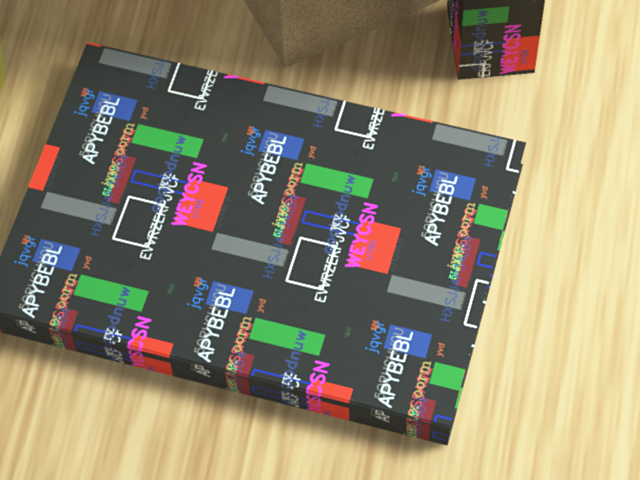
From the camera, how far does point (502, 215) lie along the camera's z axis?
2.939 feet

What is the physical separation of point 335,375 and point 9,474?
154 mm

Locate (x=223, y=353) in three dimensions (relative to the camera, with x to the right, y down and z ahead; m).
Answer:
(-0.044, 0.052, 0.865)

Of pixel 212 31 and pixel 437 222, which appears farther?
pixel 212 31

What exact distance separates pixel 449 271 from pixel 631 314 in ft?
0.293

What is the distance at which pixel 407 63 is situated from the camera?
0.963 m

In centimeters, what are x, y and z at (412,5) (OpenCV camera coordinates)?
(4.7, -11.9, 97.1)

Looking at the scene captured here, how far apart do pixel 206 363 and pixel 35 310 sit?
0.276ft

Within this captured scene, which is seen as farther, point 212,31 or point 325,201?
point 212,31

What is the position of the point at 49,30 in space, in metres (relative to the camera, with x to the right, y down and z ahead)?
(-0.139, -0.107, 0.976)

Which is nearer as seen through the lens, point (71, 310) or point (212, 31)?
point (71, 310)

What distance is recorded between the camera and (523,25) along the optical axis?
919mm

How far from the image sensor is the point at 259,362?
863mm

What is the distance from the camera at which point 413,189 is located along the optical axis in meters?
0.903

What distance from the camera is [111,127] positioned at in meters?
0.923

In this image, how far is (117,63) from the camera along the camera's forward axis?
0.940 meters

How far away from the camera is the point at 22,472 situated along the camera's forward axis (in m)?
0.863

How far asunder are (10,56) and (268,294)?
20.0 centimetres

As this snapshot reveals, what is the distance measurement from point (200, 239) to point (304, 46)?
12.4 cm

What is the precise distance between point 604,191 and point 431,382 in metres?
0.142

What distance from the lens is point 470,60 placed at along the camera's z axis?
0.942m
